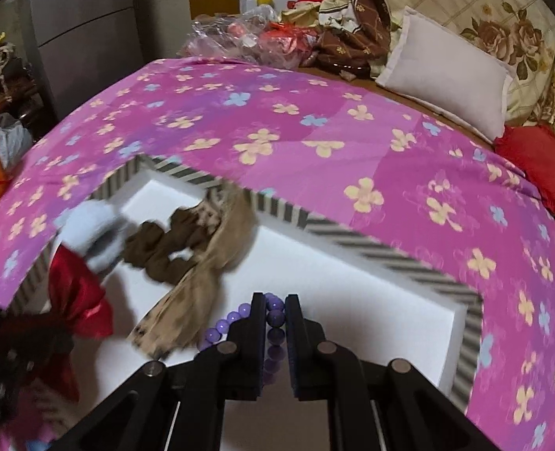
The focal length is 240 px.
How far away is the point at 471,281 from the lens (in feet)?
0.55

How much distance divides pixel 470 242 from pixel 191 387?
0.888 feet

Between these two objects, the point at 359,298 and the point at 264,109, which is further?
the point at 264,109

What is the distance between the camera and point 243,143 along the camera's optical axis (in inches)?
10.12

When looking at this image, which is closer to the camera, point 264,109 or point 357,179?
point 357,179

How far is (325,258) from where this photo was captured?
0.581 feet

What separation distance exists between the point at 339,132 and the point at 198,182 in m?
0.20

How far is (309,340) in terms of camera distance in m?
0.08

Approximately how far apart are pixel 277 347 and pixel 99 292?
11.9 centimetres

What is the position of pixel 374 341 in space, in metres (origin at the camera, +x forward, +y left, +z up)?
(0.139, -0.066, -0.077)

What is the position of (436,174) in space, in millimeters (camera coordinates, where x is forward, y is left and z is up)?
(242, -194, 65)

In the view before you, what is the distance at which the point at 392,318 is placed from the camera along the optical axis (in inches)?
5.84

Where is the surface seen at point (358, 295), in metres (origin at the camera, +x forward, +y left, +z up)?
(0.159, -0.058, -0.049)

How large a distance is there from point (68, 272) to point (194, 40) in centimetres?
74.6

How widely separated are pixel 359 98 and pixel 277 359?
44.2 centimetres

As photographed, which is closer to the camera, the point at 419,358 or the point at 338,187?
the point at 419,358

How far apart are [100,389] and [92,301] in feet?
0.23

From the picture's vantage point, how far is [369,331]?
5.65 inches

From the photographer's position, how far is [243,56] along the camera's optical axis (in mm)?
594

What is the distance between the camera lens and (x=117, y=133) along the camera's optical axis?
32.0 centimetres

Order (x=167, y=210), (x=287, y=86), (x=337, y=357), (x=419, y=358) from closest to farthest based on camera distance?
(x=337, y=357)
(x=419, y=358)
(x=167, y=210)
(x=287, y=86)

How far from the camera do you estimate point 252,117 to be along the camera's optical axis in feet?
1.06

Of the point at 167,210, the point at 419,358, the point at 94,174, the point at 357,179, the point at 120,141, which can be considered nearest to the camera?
the point at 419,358
